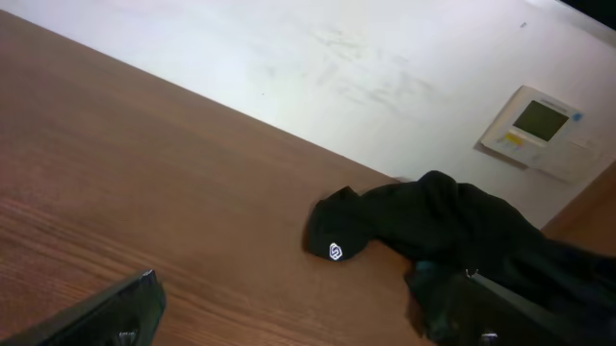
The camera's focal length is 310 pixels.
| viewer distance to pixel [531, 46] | 0.532 m |
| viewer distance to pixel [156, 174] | 0.365 m |
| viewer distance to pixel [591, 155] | 0.618 m |
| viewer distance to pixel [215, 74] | 0.583 m |
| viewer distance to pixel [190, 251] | 0.296 m |
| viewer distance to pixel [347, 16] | 0.526 m |
